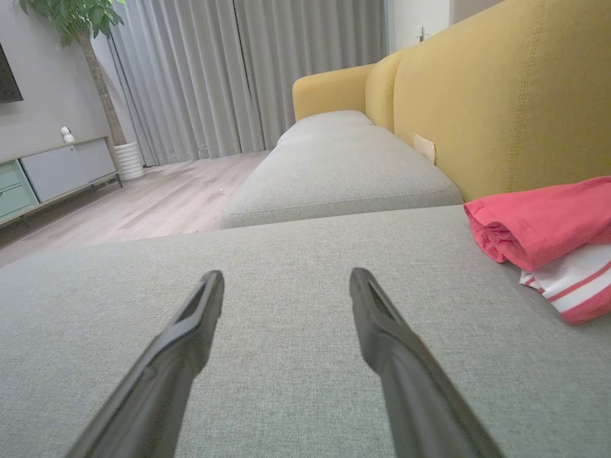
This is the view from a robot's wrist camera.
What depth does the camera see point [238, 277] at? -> Its depth is about 33.2 cm.
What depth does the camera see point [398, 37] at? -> Its depth is about 275.6 cm.
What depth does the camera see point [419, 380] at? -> Its depth is about 6.7 cm.
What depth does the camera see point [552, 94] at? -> Its depth is about 51.7 cm.
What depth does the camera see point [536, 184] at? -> Its depth is about 57.0 cm.
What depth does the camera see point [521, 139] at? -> Its depth is about 56.0 cm.
